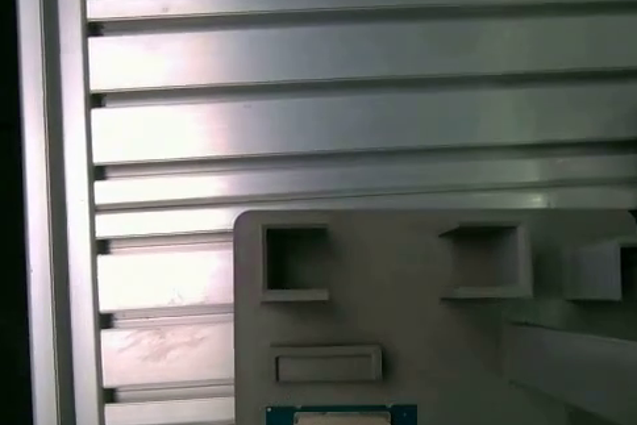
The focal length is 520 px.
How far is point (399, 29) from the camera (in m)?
0.288
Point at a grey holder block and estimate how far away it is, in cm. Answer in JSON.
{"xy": [632, 267], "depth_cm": 26.0}
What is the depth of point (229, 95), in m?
0.285
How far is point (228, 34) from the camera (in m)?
0.286
